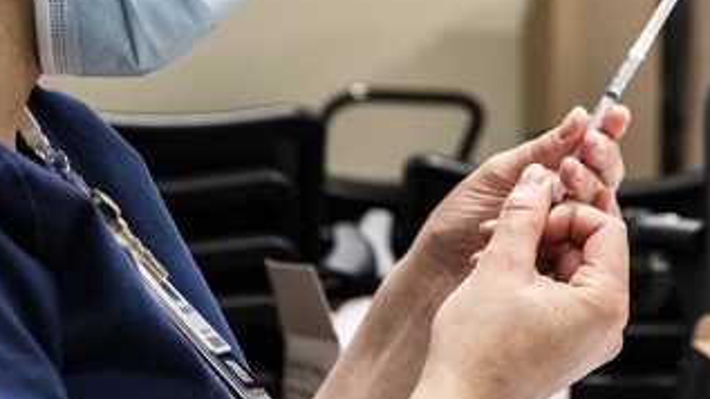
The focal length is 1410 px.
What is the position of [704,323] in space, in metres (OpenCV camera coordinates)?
(0.30, 0.11, 1.22)

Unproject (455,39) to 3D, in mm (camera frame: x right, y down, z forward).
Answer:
(274, -438, 3858)

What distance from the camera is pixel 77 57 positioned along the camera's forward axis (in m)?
0.90

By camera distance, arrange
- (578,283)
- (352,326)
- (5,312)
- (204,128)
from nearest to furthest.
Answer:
(5,312)
(578,283)
(352,326)
(204,128)

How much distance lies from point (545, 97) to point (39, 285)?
316cm

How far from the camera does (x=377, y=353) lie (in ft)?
3.56

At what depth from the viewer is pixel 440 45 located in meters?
3.84

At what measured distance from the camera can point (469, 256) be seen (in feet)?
3.47

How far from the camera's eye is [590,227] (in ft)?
2.97

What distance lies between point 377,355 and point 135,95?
2711 mm

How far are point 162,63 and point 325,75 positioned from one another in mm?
2858

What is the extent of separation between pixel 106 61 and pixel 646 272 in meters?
1.31

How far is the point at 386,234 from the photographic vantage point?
1983 mm

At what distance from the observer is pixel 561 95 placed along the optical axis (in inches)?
144

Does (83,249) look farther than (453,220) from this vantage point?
No

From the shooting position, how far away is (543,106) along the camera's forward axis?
12.6 feet

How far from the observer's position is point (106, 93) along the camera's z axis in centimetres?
330

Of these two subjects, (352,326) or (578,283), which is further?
(352,326)

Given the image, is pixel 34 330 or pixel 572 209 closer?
pixel 34 330

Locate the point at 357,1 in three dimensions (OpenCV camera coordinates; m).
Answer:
(0.01, -0.53, 3.81)

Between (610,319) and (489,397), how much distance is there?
3.9 inches

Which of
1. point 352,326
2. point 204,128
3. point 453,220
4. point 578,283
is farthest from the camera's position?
point 204,128

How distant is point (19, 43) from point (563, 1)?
2.90m
